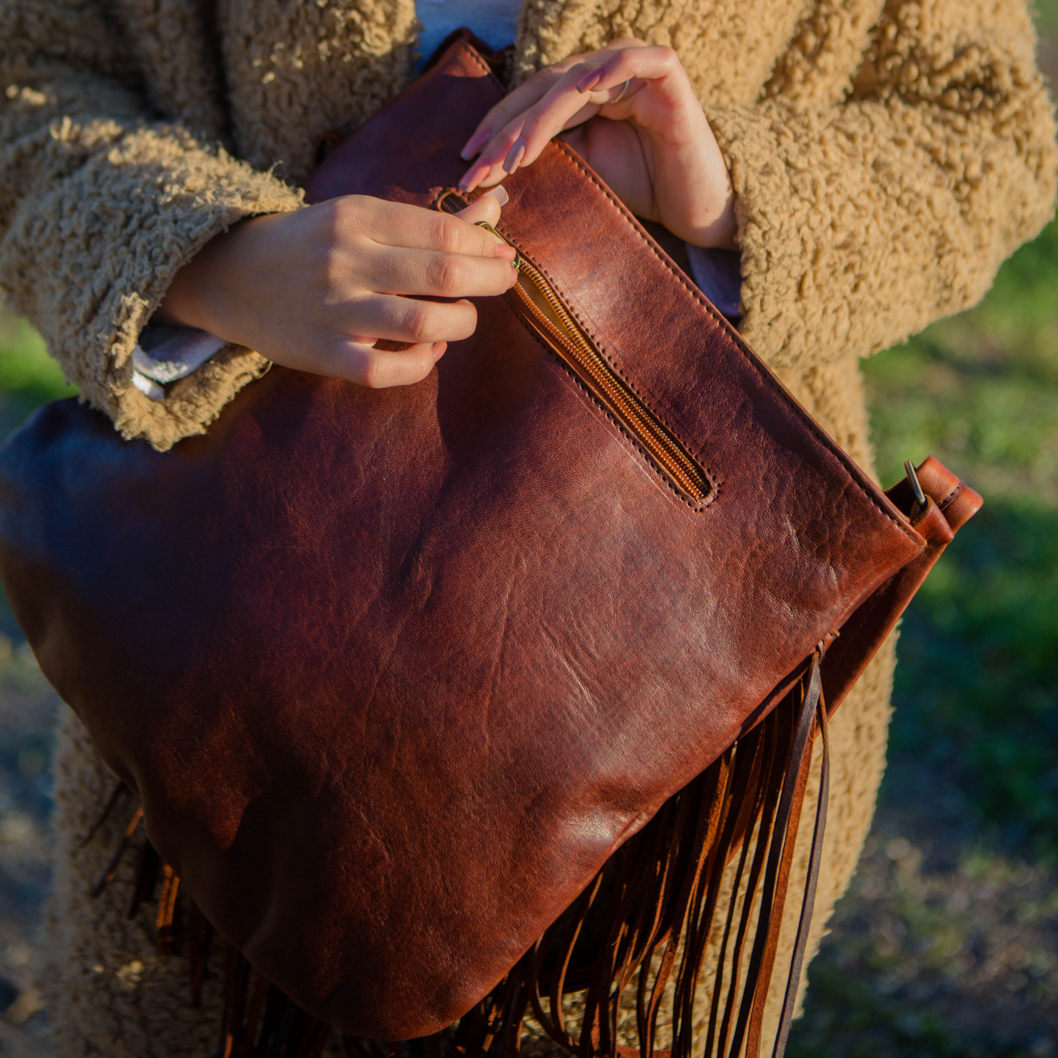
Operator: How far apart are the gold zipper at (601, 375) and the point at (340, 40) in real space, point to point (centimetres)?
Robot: 19.9 cm
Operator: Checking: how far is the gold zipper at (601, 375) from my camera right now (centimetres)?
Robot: 59.0 cm
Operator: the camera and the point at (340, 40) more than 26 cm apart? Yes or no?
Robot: Yes
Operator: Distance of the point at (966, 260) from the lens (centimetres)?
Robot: 65.3 cm
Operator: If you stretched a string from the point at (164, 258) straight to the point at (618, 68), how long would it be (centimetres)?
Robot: 20.4 cm
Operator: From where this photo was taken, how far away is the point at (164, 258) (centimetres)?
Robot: 60.2 cm
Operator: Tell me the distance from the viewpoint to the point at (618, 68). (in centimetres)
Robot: 57.9 cm
